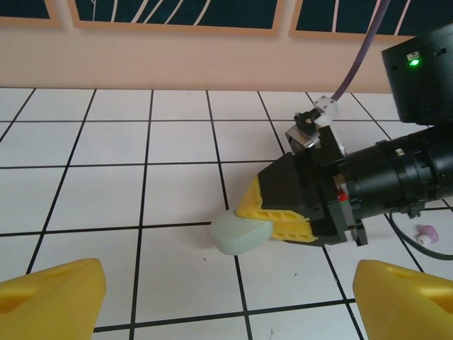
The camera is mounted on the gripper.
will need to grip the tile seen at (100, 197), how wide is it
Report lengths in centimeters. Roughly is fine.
9 centimeters
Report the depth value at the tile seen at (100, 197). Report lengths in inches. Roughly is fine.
13 inches
